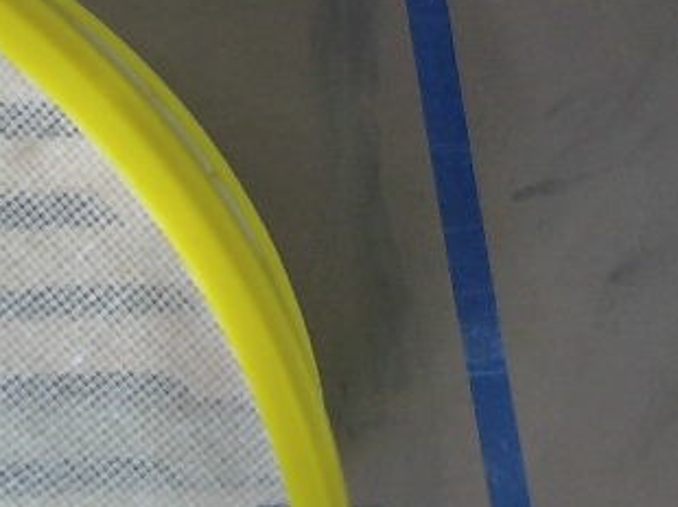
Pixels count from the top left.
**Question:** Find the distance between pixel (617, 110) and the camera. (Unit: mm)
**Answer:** 252 mm

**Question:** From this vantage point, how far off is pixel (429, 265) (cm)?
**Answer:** 25.3 cm

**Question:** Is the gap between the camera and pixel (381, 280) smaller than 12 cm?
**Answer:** no

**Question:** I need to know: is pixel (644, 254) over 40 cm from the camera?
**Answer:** no

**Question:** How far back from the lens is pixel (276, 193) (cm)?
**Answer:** 24.6 cm

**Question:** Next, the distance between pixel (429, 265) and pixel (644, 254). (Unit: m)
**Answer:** 0.053 m

